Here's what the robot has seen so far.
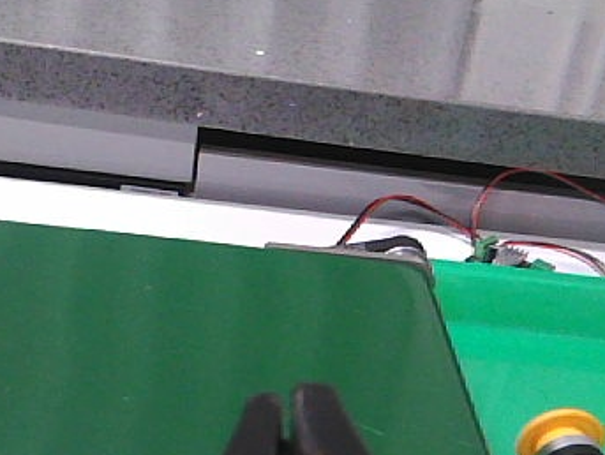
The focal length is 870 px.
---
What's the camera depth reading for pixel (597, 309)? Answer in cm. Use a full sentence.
The depth of pixel (597, 309) is 48.7 cm.
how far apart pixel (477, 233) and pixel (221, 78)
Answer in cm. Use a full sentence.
The actual distance between pixel (477, 233) and pixel (221, 78) is close to 19.9 cm.
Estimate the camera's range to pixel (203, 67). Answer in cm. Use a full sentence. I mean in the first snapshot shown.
As far as I can tell, pixel (203, 67) is 53.0 cm from the camera.
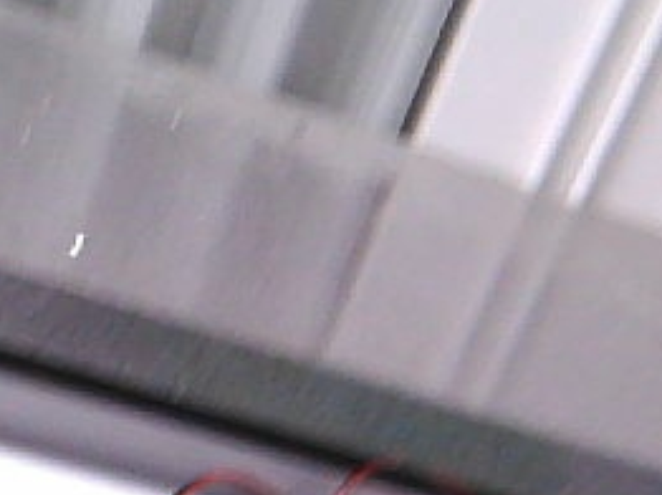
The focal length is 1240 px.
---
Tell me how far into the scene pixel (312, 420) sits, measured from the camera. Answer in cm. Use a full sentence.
Seen from the camera, pixel (312, 420) lies at a depth of 58.6 cm.
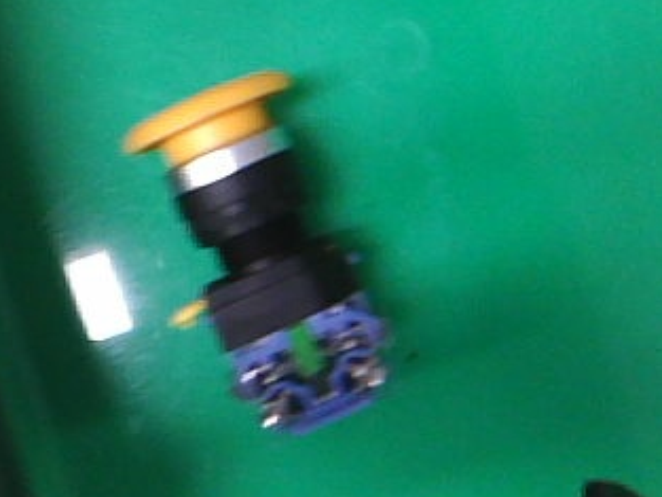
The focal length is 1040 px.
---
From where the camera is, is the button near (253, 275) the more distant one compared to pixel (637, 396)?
no
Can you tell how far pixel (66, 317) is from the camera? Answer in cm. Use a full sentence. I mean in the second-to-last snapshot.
As far as I can tell, pixel (66, 317) is 55.4 cm from the camera.
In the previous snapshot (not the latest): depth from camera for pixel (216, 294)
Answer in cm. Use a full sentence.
The camera is separated from pixel (216, 294) by 61.2 cm.
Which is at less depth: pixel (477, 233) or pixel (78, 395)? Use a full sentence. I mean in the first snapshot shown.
Comparing pixel (477, 233) and pixel (78, 395), the smaller distance from the camera belongs to pixel (78, 395).
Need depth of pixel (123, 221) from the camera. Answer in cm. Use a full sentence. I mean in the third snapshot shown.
As far as I can tell, pixel (123, 221) is 25.1 cm from the camera.
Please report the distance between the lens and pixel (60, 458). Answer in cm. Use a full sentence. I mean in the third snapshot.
The image puts pixel (60, 458) at a depth of 24.8 cm.
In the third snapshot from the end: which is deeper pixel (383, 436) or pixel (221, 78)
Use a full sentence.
Comparing pixel (221, 78) and pixel (383, 436), the more distant object is pixel (221, 78).
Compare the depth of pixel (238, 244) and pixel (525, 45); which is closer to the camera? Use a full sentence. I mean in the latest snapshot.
Depth-wise, of pixel (238, 244) and pixel (525, 45), the nearer is pixel (238, 244).
